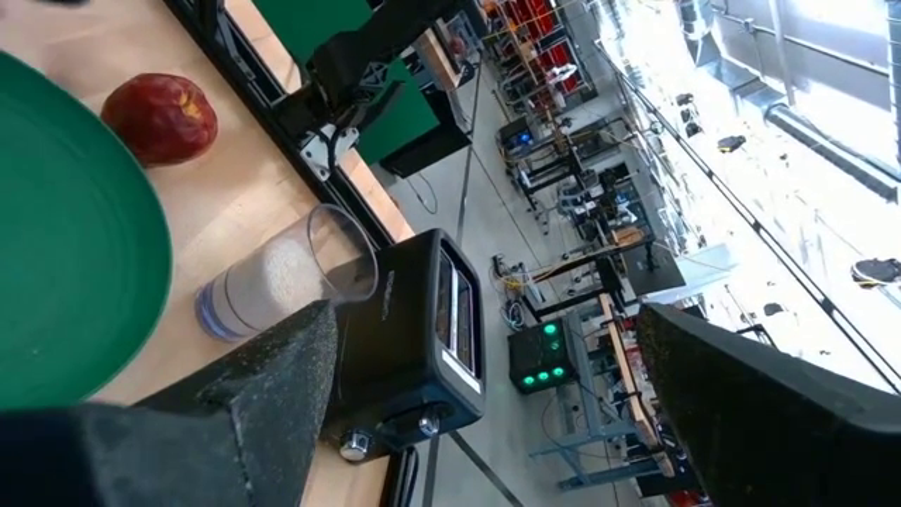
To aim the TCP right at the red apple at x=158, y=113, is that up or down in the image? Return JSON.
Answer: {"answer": "up"}
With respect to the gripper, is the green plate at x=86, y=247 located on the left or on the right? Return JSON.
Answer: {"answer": "left"}
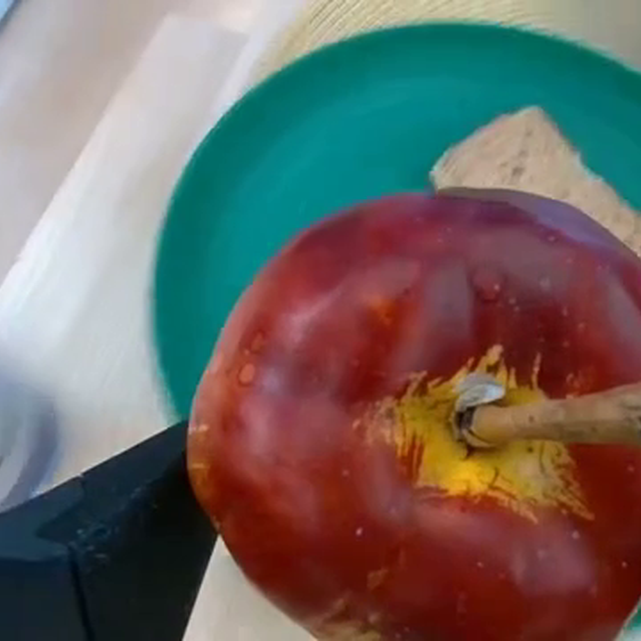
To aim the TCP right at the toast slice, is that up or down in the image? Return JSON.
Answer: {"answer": "up"}
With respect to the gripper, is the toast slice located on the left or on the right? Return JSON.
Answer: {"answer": "right"}
